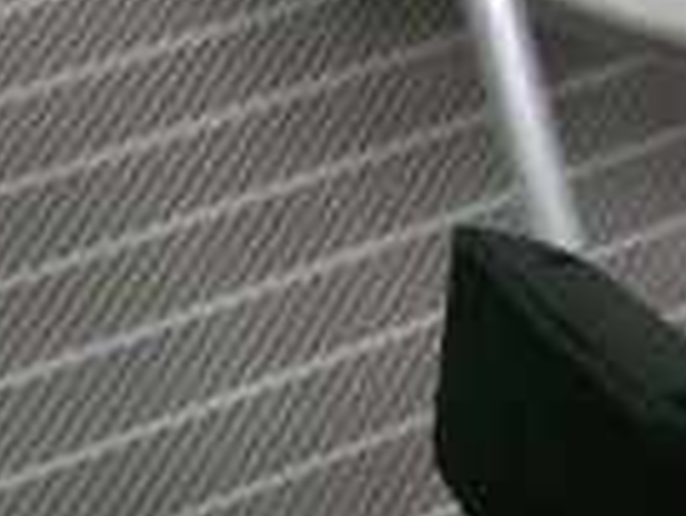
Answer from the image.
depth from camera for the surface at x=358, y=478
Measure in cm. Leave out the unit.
15.7
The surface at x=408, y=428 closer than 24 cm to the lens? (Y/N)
Y
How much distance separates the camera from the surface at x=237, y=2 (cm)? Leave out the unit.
16.4
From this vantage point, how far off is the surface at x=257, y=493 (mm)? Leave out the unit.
152
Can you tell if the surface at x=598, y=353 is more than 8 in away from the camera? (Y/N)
N
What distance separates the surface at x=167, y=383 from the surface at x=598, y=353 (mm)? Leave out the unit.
80
